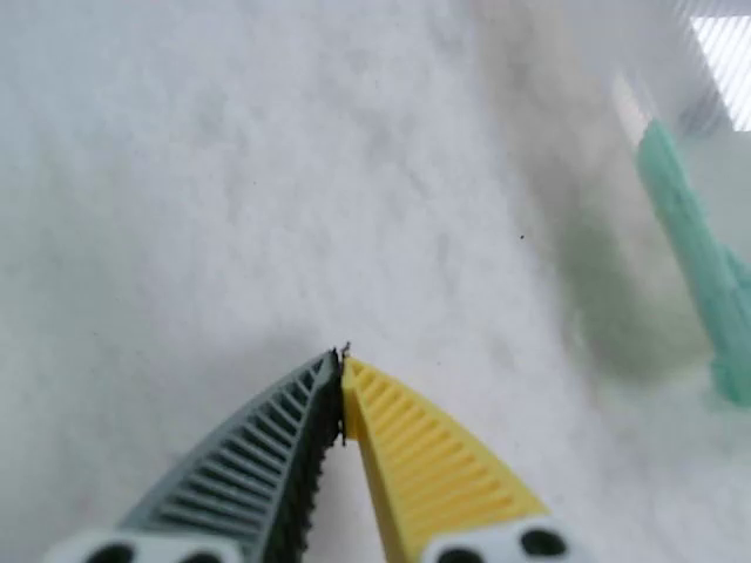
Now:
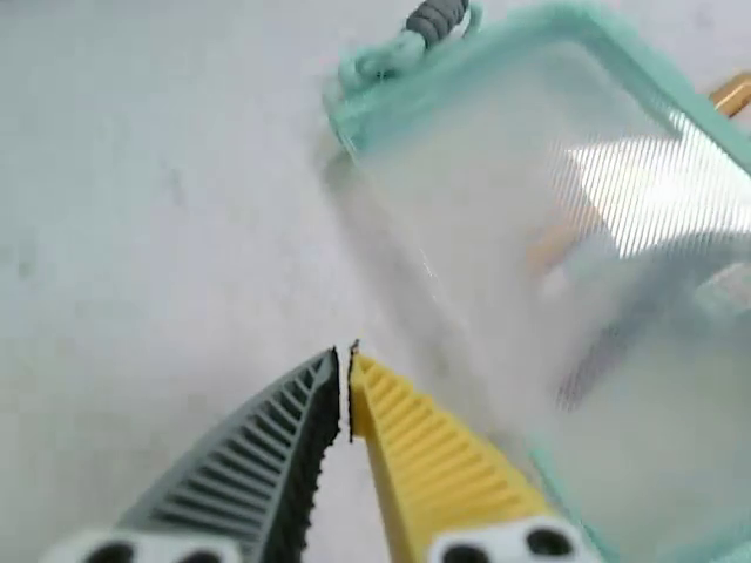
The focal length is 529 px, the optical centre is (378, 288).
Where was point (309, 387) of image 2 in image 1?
on the gripper
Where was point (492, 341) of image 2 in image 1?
[590, 36]
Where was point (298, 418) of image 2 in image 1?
on the gripper
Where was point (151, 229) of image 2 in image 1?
out of view
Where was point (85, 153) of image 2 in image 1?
out of view
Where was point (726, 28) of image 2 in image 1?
out of view
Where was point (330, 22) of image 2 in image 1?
out of view
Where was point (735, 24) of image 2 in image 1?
out of view
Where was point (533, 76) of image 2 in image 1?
out of view
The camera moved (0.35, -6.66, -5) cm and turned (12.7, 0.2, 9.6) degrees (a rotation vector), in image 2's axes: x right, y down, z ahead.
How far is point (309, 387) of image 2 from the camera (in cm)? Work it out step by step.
Match in image 1: it moves with the camera, so can't triangulate
Estimated depth ~ 12.0 cm
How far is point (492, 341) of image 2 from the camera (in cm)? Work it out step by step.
Match in image 1: (590, 36)
Lens distortion: small
With the camera's turn undone = (590, 36) rotated by (-12.7, -0.2, -9.6) degrees = (539, 140)
Parallax in y = 140 - 341 = -201 px
Pixels from centre = 140 - 288 = -148 px
Depth = (focal length * move down - pixels from centre * move ahead) / parallax = (529 * (-6.66) - (-148) * (-5)) / (-201) = (-3523.14 - 740) / (-201) = -4263.14 / (-201) = 21.2 cm
